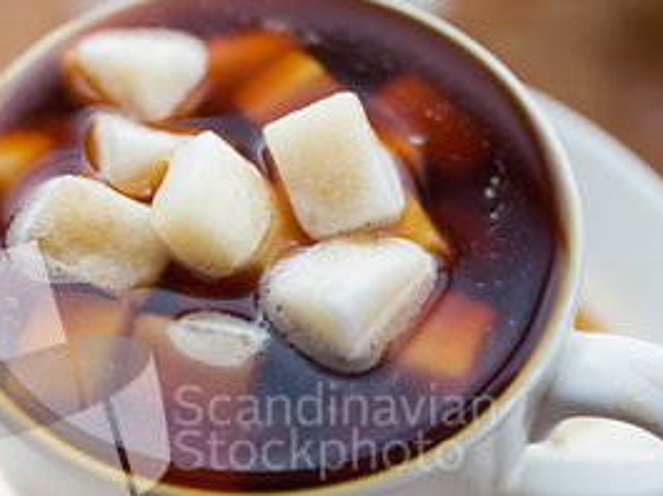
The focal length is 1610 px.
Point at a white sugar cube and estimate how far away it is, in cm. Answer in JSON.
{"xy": [349, 299], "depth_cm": 19.9}
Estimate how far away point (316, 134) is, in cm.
21.1
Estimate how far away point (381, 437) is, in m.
0.200
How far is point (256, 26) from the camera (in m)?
0.240
